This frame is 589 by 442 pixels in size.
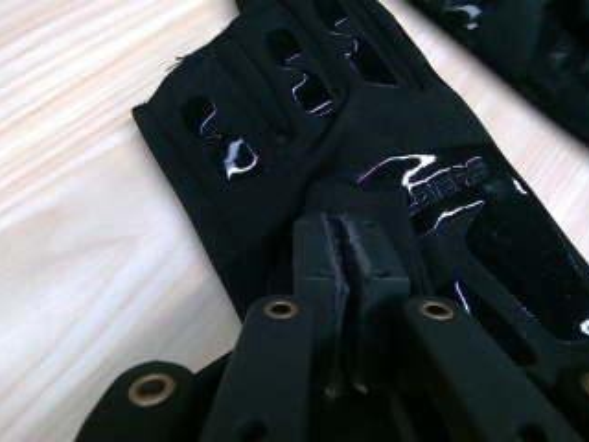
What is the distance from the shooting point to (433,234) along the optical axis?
108mm

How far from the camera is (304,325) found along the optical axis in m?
0.066

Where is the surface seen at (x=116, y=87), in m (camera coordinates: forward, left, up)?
(0.133, 0.059, 0.045)

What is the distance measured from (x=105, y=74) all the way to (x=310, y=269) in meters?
0.105

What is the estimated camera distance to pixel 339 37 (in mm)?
142

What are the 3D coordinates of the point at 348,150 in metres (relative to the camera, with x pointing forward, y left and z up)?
(0.119, -0.016, 0.021)

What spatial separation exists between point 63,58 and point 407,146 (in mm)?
118

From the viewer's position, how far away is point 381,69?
139 millimetres

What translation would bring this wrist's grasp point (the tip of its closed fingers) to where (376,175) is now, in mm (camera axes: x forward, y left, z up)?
(2, -13, 21)

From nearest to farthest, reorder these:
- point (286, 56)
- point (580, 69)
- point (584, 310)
point (584, 310) → point (286, 56) → point (580, 69)

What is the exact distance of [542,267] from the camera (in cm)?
10.7

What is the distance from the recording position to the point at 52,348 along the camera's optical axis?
0.340ft

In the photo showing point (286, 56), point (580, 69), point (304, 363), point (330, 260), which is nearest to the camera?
point (304, 363)

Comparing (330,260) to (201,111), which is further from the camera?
(201,111)

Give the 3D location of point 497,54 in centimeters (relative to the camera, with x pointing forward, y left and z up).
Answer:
(15.6, -8.0, 6.6)

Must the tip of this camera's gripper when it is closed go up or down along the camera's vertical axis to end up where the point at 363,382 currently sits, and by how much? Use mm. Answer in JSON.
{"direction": "down", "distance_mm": 24}

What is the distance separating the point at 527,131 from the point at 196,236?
5.11 inches

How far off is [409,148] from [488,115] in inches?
2.09

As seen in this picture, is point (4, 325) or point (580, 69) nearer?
point (4, 325)

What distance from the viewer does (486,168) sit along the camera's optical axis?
12.2 centimetres

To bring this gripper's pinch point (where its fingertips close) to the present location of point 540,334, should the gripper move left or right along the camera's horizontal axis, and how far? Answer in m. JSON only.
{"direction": "right", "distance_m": 0.051}

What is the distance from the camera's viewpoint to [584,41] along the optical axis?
15.9cm

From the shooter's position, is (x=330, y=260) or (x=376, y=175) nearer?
(x=330, y=260)

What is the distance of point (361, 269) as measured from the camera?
0.257 ft

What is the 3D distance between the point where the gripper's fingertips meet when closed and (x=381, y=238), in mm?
27

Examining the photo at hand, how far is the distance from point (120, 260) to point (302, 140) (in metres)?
0.062

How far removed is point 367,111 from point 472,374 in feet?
0.300
